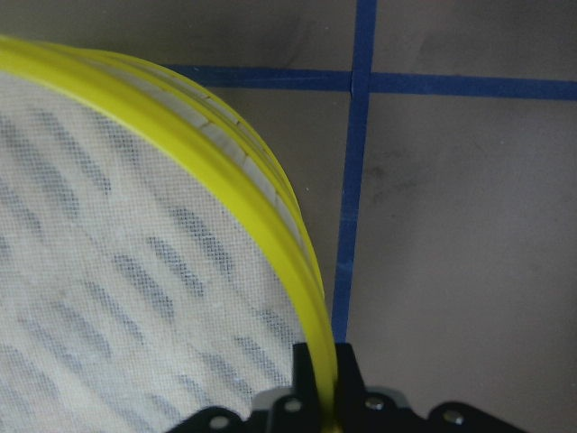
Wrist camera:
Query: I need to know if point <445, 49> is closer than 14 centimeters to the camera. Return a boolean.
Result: false
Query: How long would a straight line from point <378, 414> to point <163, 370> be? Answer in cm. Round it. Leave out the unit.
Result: 10
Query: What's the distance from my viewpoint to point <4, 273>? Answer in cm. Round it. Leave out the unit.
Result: 16
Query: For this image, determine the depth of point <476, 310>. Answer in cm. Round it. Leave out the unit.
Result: 26
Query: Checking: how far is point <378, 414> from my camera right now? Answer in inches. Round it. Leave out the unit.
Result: 4
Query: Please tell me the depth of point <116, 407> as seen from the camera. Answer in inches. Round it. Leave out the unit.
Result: 7
